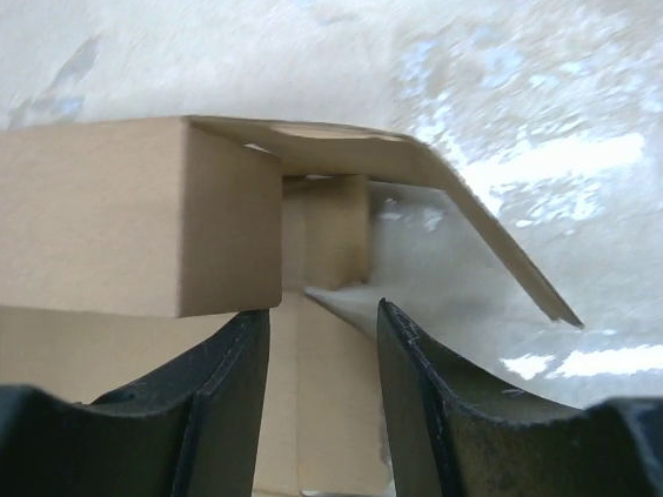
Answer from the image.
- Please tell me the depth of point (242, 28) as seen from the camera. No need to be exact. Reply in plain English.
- Its depth is about 21 centimetres.
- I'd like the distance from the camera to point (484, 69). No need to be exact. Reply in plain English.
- Looks like 18 centimetres.
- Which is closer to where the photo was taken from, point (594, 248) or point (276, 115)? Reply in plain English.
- It looks like point (594, 248) is nearer.
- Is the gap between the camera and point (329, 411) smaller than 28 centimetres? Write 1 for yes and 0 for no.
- 1
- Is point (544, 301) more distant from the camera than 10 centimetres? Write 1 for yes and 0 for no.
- 1
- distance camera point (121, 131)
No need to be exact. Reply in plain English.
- 11 centimetres or so.
